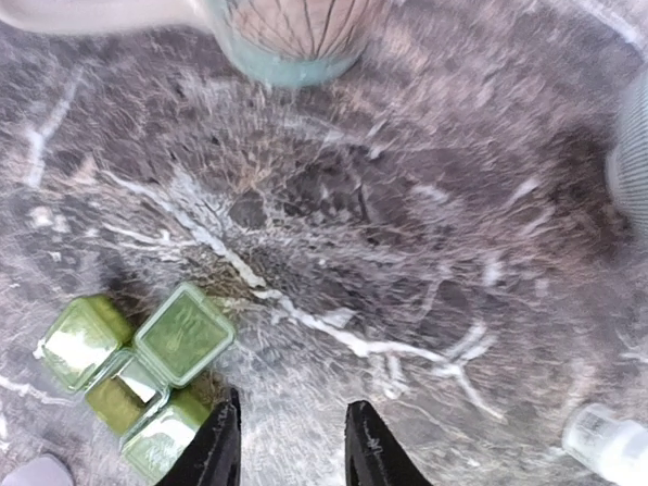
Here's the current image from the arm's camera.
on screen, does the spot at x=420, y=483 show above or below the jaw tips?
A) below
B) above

A) below

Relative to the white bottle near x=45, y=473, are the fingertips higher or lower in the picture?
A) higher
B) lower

A) higher

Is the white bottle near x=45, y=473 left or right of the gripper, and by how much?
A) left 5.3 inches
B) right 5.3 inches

A) left 5.3 inches

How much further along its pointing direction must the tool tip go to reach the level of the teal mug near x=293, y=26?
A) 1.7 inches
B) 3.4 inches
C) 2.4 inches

C) 2.4 inches

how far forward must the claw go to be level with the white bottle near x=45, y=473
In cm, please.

0.7 centimetres.

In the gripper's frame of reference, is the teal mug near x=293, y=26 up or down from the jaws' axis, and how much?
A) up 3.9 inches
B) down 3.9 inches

A) up 3.9 inches

